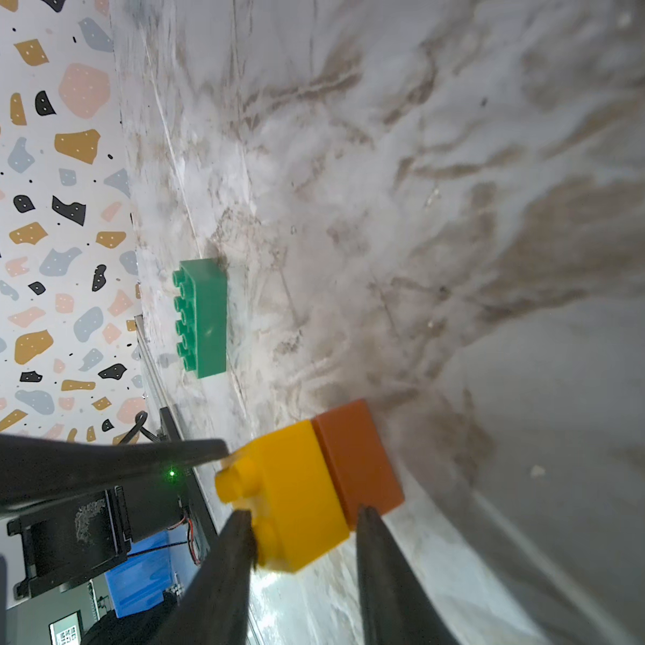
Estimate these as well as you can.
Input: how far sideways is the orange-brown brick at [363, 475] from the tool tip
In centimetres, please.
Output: 1.6 cm to the right.
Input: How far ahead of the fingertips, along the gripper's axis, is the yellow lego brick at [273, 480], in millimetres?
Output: 5 mm.
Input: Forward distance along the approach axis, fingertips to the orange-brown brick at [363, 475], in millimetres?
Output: 13 mm.
